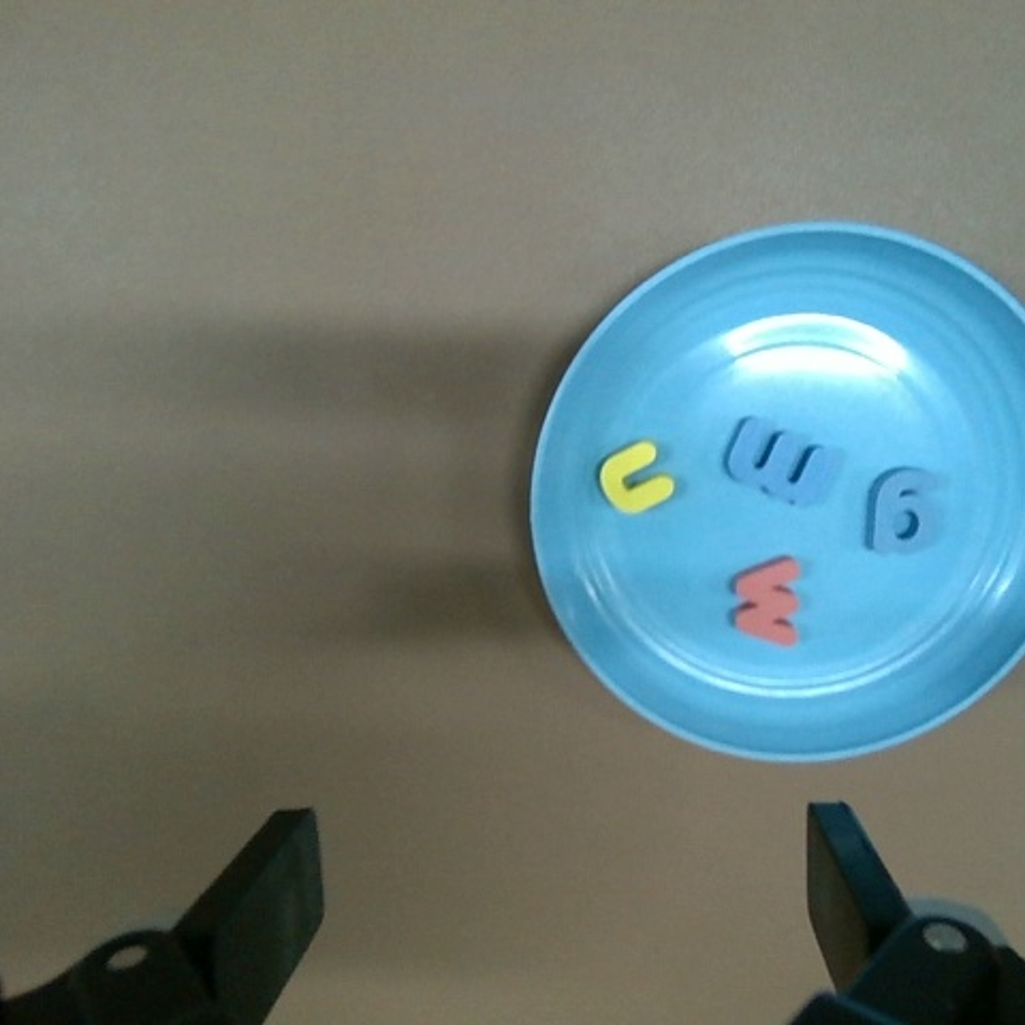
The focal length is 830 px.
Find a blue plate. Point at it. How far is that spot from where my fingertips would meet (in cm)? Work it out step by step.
Where the fingertips would meet: pixel (565, 816), depth ≈ 16.4 cm
Blue plate: pixel (812, 496), depth ≈ 30.7 cm
Forward = object depth - fingertip depth = 30.7 - 16.4 = 14.3 cm
Right of the fingertips ≈ 8.2 cm
Down from the fingertips ≈ -6.7 cm
Distance = √(forward² + right² + down²) = √(14.3² + 8.2² + (-6.7)²) = 17.8 cm
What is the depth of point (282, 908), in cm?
13.2
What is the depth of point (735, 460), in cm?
30.3
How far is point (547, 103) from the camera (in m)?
0.28
